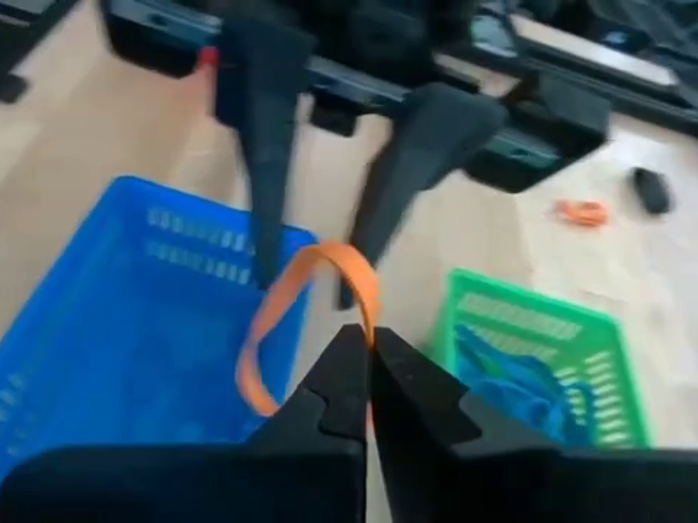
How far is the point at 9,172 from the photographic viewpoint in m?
0.28

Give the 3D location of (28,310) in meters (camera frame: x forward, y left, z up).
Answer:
(0.184, 0.131, -0.020)

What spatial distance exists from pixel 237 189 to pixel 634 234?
1.206 feet

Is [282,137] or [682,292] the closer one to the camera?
[282,137]

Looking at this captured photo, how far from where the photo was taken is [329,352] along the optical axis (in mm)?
88

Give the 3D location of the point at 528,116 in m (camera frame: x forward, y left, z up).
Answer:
(0.175, -0.065, 0.053)

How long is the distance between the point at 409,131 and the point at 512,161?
6.4 cm

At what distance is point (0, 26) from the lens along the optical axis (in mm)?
351

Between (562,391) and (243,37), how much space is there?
10.09 inches

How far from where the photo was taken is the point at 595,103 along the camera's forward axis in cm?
17.1

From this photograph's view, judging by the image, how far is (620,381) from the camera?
0.27 m

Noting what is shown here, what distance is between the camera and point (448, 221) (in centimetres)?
38.5

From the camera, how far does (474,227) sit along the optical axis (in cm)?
39.2

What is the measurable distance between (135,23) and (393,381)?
0.16 meters

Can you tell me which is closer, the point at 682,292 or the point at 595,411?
the point at 595,411

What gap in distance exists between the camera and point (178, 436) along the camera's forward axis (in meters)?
0.23

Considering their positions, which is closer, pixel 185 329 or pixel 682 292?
pixel 185 329

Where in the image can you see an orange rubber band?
[290,323]
